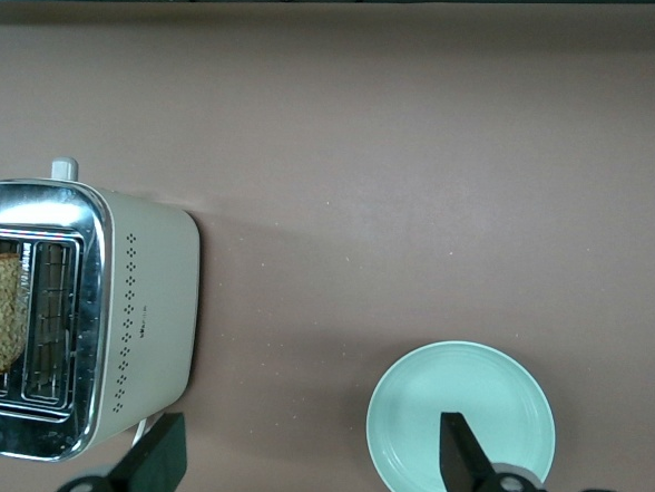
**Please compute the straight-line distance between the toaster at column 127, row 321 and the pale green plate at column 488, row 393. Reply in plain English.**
A string stretched from the toaster at column 127, row 321 to the pale green plate at column 488, row 393 would measure 0.380 m.

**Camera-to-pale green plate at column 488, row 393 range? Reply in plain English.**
As far as I can tell, the pale green plate at column 488, row 393 is 0.466 m from the camera.

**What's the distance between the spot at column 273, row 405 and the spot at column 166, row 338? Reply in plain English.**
The distance of the spot at column 273, row 405 from the spot at column 166, row 338 is about 0.153 m.

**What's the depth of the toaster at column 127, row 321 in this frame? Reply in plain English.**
In camera coordinates, the toaster at column 127, row 321 has a depth of 0.403 m.

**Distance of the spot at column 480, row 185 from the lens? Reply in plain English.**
The spot at column 480, row 185 sits 0.485 m from the camera.

